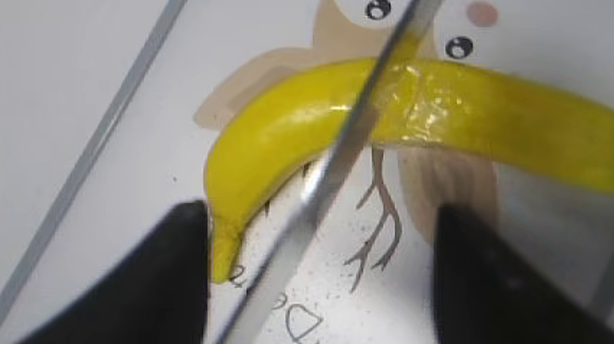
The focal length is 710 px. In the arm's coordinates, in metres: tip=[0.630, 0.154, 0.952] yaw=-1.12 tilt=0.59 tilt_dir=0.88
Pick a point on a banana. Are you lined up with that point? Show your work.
Banana: at (541, 128)
Where the gripper would land: (434, 225)
Offset right in the picture ≈ 0.042 m
Offset up in the picture ≈ 0.037 m
Picture right, in the arm's axes = (cos(yaw), sin(yaw)) = (cos(-1.12), sin(-1.12)) = (0.436, -0.900)
Picture up, in the arm's axes = (-sin(yaw), cos(yaw)) = (0.900, 0.436)
Move = offset right × picture right + offset up × picture up = 0.042 × (0.436, -0.900) + 0.037 × (0.900, 0.436) = (0.052, -0.022) m
New position = tip + move = (0.630, 0.154) + (0.052, -0.022) = (0.682, 0.132) m
Distance to move = √(0.052² + (-0.022)²) = 0.056 m
Lined up (within 0.02 m)? 0.056 ≥ 0.02, so no
